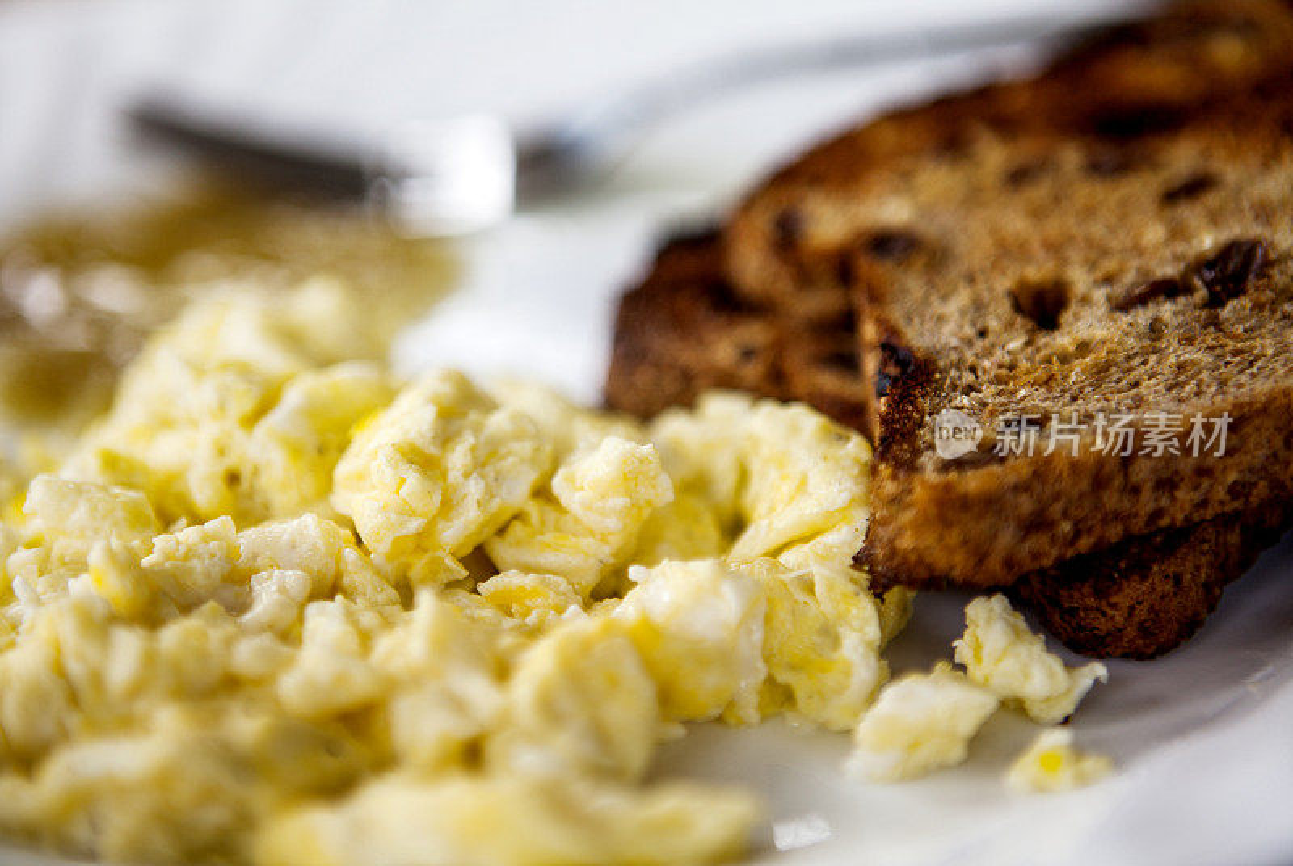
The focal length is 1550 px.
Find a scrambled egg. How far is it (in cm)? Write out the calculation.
Position in the image: (1020, 663)
Endpoints: (965, 621), (1077, 705)
Span in the image = √((1077 - 965)² + (705 - 621)²) = 140 px
Real span ≈ 1.8 cm
Depth = focal length × real span / span in the image = 1550 × 1.8 / 140 = 19.9 cm
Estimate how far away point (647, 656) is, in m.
0.195
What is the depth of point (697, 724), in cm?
20.2
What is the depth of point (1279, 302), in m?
0.223
